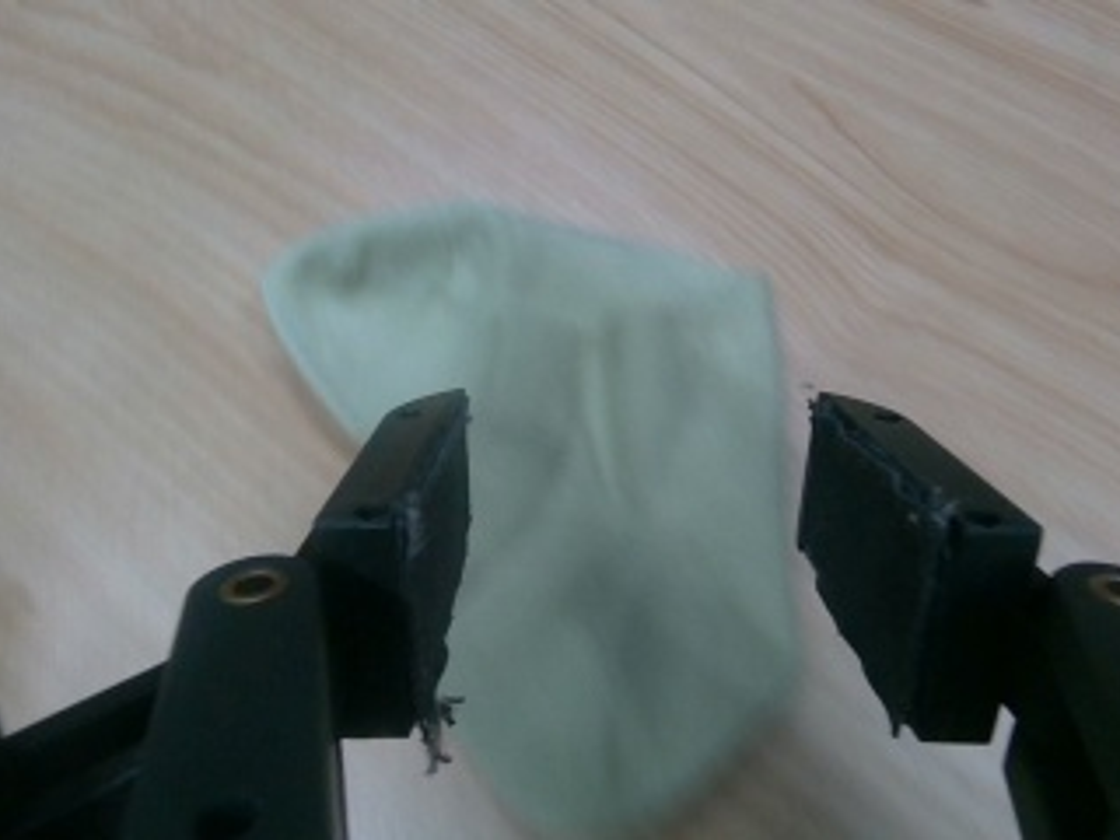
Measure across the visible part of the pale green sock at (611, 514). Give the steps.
Actual size ≈ 13.1 cm
Endpoints: (477, 208), (721, 762)
Apparent size = √((721 - 477)² + (762 - 208)²) = 605 px
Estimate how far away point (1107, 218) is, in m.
0.18
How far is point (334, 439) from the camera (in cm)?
16.1
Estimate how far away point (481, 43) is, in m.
0.21
